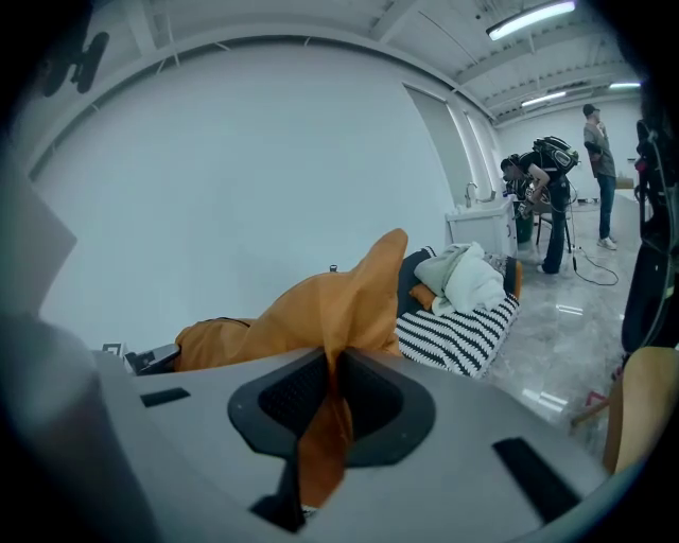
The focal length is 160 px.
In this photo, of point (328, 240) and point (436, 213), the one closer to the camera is point (328, 240).
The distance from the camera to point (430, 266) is ninety centimetres.
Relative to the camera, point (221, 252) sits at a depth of sixty-seven centimetres.
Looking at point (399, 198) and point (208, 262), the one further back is point (399, 198).
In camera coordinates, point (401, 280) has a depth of one hundred two centimetres.
